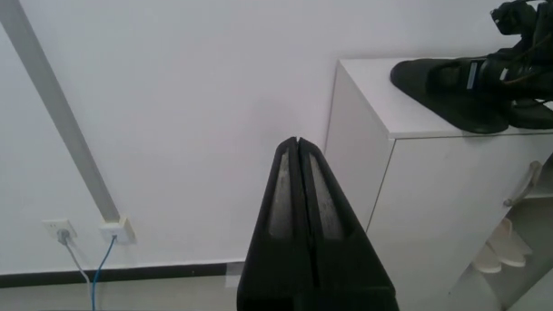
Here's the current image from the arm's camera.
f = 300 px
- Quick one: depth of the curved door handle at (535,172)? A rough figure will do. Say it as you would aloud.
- forty-three centimetres
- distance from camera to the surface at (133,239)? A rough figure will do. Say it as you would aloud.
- eighty-six centimetres
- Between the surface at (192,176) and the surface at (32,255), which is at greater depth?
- the surface at (32,255)
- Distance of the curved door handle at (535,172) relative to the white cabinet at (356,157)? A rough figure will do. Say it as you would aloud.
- twenty-five centimetres
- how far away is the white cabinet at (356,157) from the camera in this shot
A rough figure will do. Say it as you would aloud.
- fifty centimetres
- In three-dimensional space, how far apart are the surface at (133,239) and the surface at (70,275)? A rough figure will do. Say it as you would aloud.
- twenty-nine centimetres
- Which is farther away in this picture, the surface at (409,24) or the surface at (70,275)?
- the surface at (70,275)
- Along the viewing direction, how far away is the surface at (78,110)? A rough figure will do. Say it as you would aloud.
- sixty centimetres
